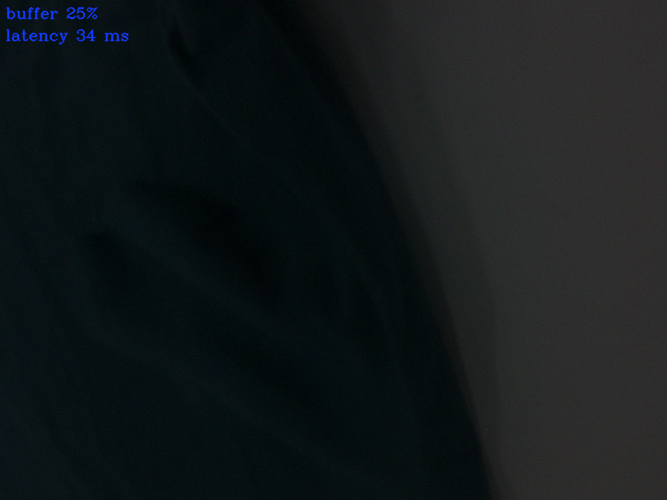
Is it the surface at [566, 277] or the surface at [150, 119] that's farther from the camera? That's the surface at [150, 119].
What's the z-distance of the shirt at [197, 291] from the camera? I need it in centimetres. Roughly 25.2 cm.
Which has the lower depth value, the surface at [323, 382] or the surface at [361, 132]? It looks like the surface at [361, 132] is nearer.
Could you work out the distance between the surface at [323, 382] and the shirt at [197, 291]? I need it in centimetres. Best guess: 6.3 cm.
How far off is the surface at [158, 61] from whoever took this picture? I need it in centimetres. The surface at [158, 61] sits about 22.6 cm away.
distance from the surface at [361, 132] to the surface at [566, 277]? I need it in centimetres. 7.5 cm
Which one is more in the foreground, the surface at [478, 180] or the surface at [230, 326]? The surface at [478, 180] is nearer.
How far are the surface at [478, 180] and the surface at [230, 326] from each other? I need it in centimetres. approx 11.6 cm
